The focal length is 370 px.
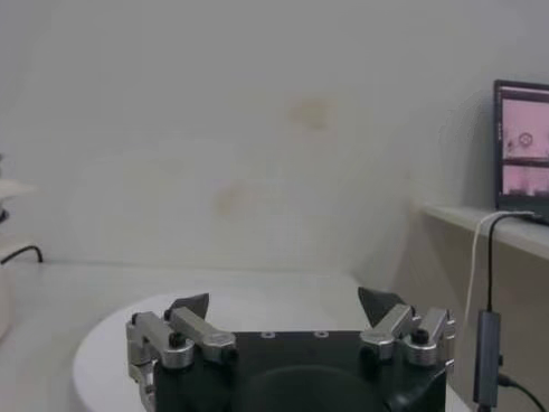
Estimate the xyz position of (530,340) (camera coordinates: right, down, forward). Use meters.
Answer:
(0.526, 0.277, 0.759)

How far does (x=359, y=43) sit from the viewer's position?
69.8 centimetres

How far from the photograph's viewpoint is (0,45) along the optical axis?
65.3 centimetres

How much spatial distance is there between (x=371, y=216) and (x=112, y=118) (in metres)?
0.540

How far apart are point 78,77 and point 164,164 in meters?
0.216

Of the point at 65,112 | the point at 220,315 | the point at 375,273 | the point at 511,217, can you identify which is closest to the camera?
the point at 220,315

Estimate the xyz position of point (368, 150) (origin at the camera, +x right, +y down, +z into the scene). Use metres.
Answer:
(0.186, -0.109, 0.738)

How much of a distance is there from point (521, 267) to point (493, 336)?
32.2 centimetres

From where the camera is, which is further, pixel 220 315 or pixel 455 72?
pixel 455 72

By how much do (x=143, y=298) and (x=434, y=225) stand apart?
582mm

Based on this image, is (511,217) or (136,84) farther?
(136,84)

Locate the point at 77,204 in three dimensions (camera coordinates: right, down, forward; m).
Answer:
(-0.379, -0.003, 0.706)

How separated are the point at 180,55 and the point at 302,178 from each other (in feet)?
1.056

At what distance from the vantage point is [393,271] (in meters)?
0.789

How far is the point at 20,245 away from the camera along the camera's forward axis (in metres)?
0.399

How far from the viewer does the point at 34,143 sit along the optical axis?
683mm

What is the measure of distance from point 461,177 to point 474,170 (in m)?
0.031

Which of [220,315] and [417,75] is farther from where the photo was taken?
[417,75]

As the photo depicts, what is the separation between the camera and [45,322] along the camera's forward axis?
488 millimetres

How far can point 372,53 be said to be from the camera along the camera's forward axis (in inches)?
27.68

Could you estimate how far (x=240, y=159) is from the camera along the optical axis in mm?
718

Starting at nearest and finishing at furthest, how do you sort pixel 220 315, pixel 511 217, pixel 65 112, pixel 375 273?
pixel 220 315 < pixel 511 217 < pixel 65 112 < pixel 375 273

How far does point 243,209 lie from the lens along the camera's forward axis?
0.736m
